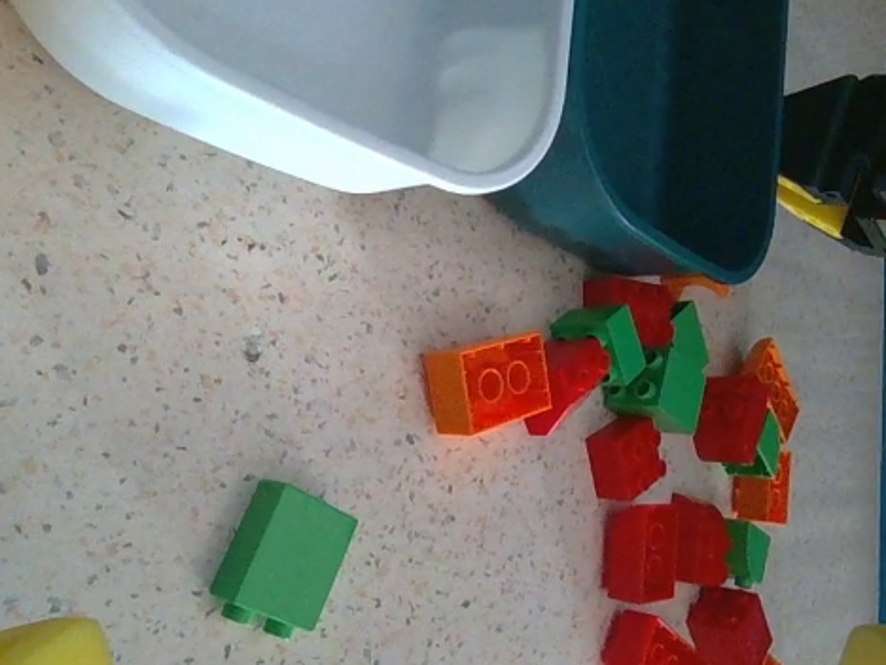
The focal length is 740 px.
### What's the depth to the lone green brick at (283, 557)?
Approximately 22.4 centimetres

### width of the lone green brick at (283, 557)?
Approximately 3.5 centimetres

